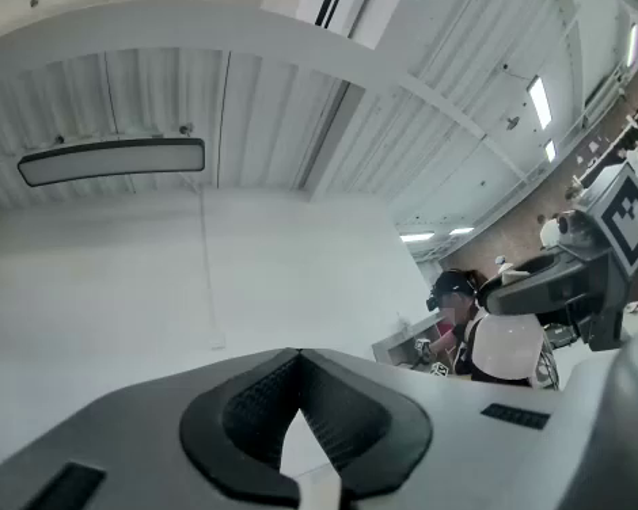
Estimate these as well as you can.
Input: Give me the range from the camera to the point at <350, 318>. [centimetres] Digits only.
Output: 153.1
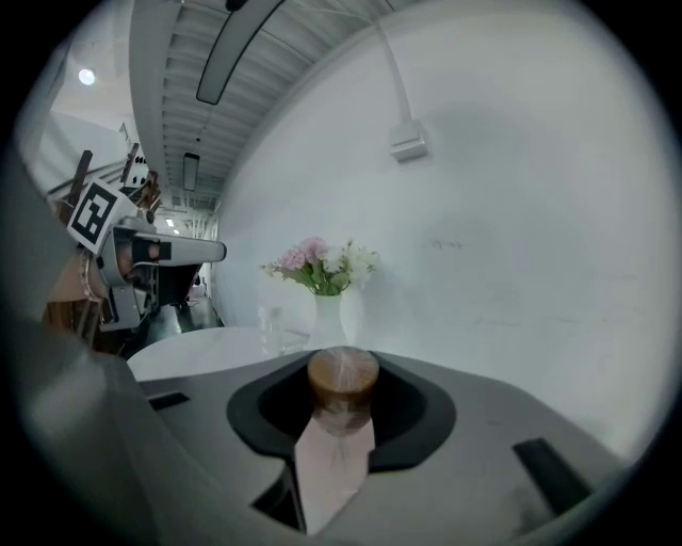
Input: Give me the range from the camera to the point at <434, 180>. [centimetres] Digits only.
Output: 31.4
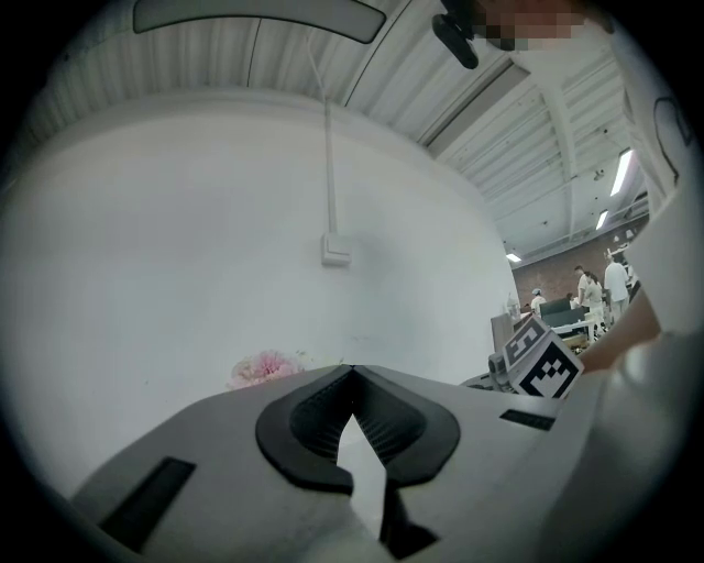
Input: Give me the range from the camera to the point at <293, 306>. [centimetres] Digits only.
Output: 42.8
